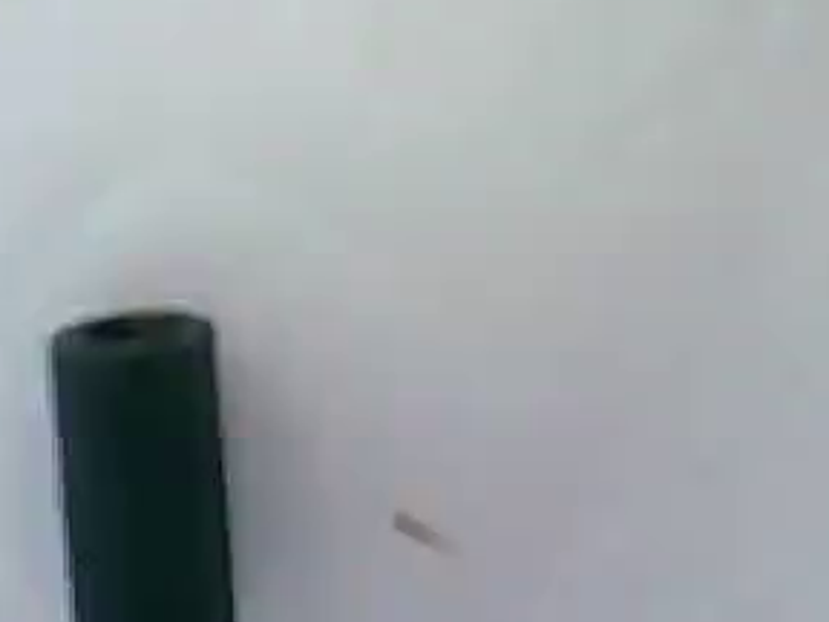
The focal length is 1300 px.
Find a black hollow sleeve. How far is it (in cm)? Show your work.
Position in the image: (130, 375)
Edge pixels: (63, 493), (224, 481)
Apparent span = sqrt((224 - 63)**2 + (493 - 481)**2) = 161 px
Actual span ~ 3.5 cm
Distance = focal length * actual span / apparent span = 1300 * 3.5 / 161 = 28.3 cm
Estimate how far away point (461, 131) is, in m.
0.329
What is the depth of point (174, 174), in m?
0.321
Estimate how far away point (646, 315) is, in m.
0.322
